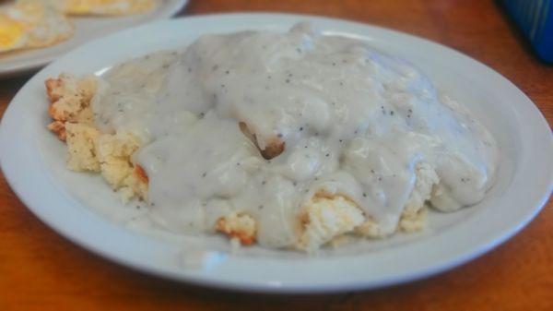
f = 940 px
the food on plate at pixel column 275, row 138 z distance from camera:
48.8 centimeters
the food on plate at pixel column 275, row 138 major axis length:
23.5 centimeters
